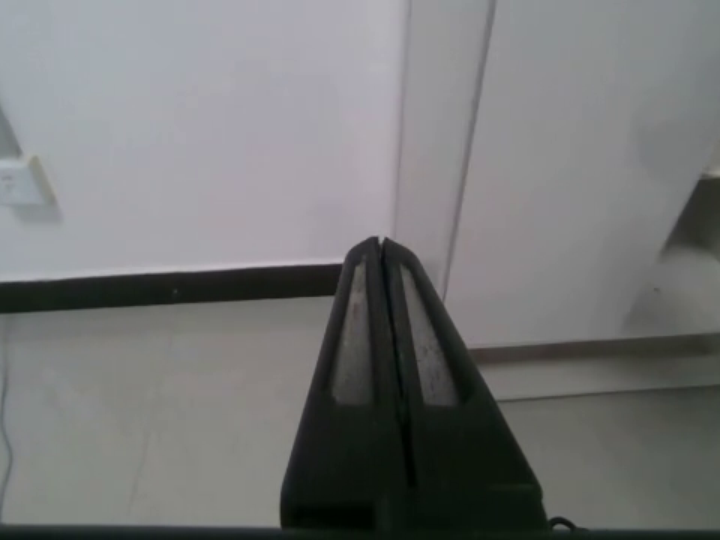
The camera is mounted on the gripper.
Q1. From where this photo was taken, how far away is the spot at (x=183, y=429)? Reply in plain English.
A1. About 27.6 inches from the camera.

Q2. whats closer to the camera the spot at (x=99, y=351) or the spot at (x=123, y=35)
Reply in plain English.
A2. The spot at (x=123, y=35) is nearer the lens.

Q3. camera to the spot at (x=381, y=158) distance pls
Reply in plain English.
A3. Roughly 29.2 inches from the viewpoint.

